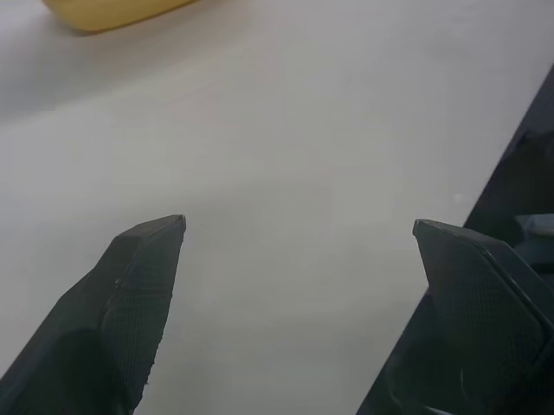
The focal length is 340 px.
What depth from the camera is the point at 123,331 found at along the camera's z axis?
63mm

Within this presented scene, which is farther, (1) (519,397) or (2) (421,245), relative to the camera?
(2) (421,245)

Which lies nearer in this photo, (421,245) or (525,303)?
(525,303)

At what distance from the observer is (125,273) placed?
0.211ft

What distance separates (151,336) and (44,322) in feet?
0.073

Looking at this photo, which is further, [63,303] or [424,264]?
[424,264]

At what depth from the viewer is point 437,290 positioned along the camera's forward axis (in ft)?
0.283

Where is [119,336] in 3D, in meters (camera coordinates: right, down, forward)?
(-0.029, 0.023, 0.062)

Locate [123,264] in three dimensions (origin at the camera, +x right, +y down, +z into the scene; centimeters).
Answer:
(-3.0, 1.1, 6.6)

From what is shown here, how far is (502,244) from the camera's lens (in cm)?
7.0

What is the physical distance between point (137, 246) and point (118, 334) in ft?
0.056

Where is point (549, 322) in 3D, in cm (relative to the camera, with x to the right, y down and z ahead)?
(4.4, 1.8, 5.5)

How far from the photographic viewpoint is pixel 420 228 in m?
0.096

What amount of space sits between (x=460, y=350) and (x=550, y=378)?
0.73 inches

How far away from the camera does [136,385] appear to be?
67 mm

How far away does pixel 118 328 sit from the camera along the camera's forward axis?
0.062 meters

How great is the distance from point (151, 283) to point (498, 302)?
0.071 m

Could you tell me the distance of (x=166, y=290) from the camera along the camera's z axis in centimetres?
8.5

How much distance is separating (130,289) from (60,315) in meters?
0.012

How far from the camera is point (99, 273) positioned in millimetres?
65
